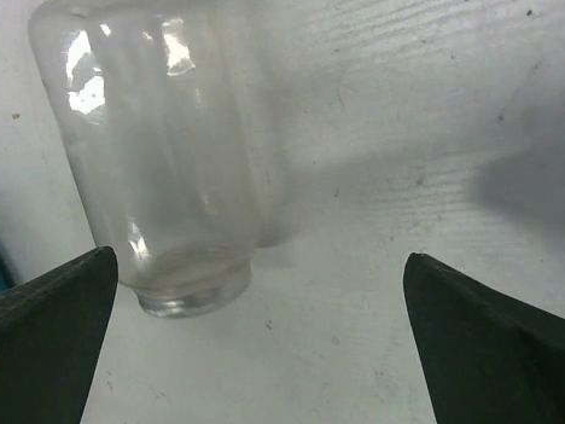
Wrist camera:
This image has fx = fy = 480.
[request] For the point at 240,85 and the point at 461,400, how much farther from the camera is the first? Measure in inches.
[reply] 3.9 in
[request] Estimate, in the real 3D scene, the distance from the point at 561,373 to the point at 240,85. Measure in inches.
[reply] 6.6 in
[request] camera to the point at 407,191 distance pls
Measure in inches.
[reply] 7.1 in
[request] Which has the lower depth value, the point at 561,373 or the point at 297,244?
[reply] The point at 561,373
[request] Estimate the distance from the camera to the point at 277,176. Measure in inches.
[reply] 8.4 in
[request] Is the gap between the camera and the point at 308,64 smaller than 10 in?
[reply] Yes
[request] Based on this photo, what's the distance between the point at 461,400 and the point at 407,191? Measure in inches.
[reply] 3.5 in
